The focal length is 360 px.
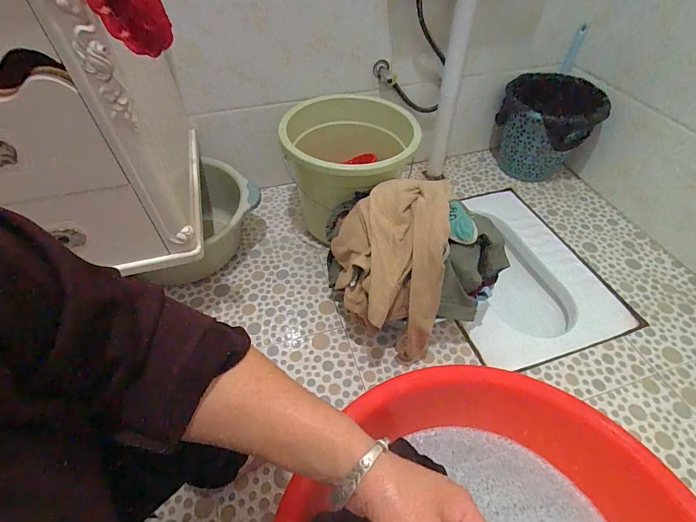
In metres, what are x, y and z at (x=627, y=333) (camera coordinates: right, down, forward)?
(0.626, 0.163, 0.811)

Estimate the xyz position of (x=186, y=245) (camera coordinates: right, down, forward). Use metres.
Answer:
(-0.292, -0.028, 0.653)

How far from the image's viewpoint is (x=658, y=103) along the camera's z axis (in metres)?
0.933

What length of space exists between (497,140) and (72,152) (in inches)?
44.26

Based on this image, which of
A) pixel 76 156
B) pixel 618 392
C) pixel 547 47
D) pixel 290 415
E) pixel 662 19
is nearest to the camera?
pixel 290 415

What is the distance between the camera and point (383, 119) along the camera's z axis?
990 millimetres

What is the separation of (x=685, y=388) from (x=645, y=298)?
0.734 ft

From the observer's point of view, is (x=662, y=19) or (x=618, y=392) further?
(x=662, y=19)

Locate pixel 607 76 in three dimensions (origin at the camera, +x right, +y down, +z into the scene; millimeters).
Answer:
(716, -508, 1000)

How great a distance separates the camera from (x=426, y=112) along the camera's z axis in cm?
109.1

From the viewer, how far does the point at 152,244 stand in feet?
2.089

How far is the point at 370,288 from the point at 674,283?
795mm

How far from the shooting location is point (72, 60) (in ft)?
1.331

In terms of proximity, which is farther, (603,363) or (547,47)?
(547,47)

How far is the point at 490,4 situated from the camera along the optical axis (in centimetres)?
91.2

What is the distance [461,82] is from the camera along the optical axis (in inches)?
41.49

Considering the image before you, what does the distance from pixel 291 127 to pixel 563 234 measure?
2.634ft

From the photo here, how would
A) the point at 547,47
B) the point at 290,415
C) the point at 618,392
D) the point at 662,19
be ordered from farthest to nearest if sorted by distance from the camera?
the point at 547,47
the point at 662,19
the point at 618,392
the point at 290,415

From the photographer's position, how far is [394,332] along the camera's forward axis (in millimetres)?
816

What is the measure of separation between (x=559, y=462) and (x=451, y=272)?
13.95 inches

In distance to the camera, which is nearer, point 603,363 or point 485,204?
point 603,363

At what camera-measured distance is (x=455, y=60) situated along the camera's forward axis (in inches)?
39.38

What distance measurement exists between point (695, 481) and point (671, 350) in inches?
10.25
